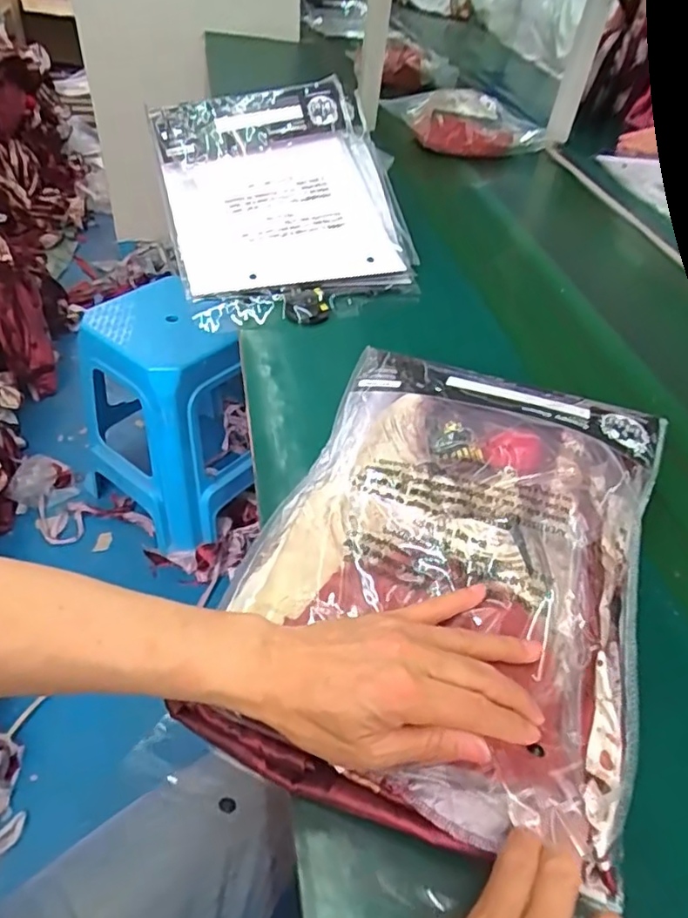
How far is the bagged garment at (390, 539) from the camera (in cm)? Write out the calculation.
Edge pixels: (168, 703), (620, 873)
Actual size ≈ 38.1 cm
Size in the image = √((620 - 168)² + (873 - 703)²) = 483 px
Focal length ≈ 610 px
Depth = focal length · actual size / size in the image = 610 · 38.1 / 483 = 48.1 cm
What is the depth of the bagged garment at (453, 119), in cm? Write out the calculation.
Edge pixels: (381, 102), (546, 144)
Actual size ≈ 36.4 cm
Size in the image = √((546 - 381)² + (144 - 102)²) = 170 px
Depth = focal length · actual size / size in the image = 610 · 36.4 / 170 = 130.6 cm
